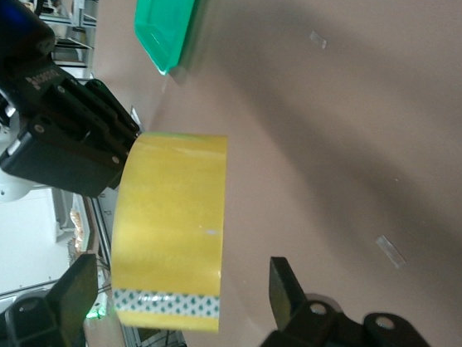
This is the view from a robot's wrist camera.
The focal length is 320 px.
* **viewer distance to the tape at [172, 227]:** 5.7 inches.
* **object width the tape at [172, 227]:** 2.0 inches.
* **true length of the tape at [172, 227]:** 3.8 inches.
